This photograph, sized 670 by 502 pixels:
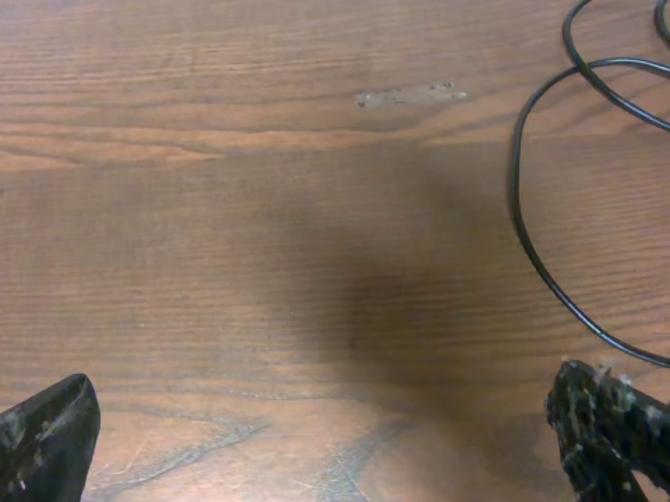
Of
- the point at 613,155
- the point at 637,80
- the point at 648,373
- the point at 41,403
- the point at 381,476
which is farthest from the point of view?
the point at 637,80

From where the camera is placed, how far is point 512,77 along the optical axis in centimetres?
34.8

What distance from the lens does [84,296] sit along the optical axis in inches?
11.04

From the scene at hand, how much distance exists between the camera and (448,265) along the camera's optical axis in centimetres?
28.9

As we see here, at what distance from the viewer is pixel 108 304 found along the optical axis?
279 millimetres

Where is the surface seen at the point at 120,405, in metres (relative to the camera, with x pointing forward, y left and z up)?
(0.256, 0.124, -0.089)

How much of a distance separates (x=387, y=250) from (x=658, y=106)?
0.230 m

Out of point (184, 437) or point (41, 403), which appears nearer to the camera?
point (41, 403)

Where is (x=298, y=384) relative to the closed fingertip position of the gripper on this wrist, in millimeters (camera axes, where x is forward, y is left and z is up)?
(166, 16, -42)

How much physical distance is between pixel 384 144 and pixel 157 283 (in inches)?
7.17

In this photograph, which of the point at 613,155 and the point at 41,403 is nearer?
the point at 41,403

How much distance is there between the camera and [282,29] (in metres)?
0.369

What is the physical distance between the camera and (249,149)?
0.324 meters

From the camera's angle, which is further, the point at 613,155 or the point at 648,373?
the point at 613,155

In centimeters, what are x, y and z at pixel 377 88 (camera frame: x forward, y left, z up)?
(34.5, -3.2, 12.3)

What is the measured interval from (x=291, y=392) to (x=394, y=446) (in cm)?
6.4

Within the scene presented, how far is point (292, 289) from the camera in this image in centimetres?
28.3

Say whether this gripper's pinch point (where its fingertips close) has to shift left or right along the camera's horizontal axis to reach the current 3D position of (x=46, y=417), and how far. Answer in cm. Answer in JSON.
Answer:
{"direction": "left", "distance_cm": 4.5}

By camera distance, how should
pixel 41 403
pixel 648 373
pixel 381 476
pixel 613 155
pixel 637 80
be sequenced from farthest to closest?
pixel 637 80
pixel 613 155
pixel 648 373
pixel 381 476
pixel 41 403

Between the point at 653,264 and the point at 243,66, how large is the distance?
31.8 cm

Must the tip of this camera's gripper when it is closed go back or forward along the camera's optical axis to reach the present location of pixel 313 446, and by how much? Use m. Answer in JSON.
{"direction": "forward", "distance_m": 0.153}

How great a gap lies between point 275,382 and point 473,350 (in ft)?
0.384

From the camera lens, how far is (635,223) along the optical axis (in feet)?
0.986

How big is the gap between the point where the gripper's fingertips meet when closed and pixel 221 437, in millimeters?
180

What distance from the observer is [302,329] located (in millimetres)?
273

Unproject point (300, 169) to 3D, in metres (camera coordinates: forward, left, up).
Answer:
(0.317, 0.024, 0.057)

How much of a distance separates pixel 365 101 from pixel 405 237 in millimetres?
115
